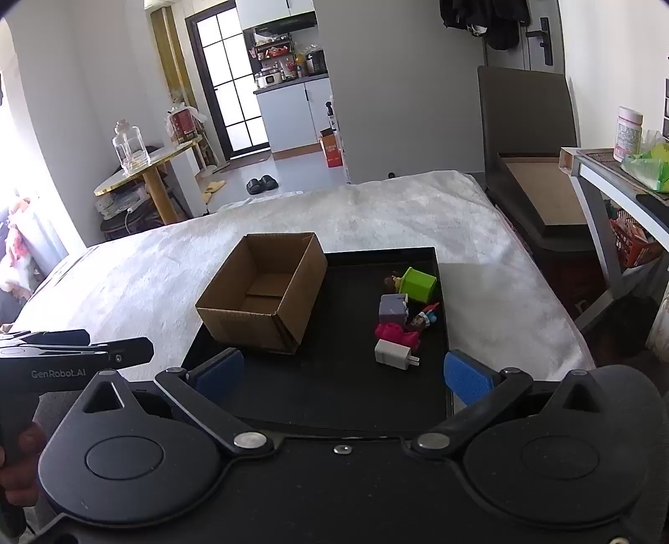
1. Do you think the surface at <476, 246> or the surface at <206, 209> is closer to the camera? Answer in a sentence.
The surface at <476, 246> is closest.
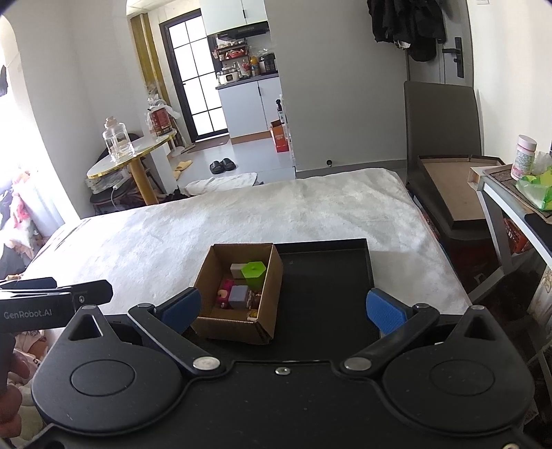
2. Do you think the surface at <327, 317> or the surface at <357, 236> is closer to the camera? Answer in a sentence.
The surface at <327, 317> is closest.
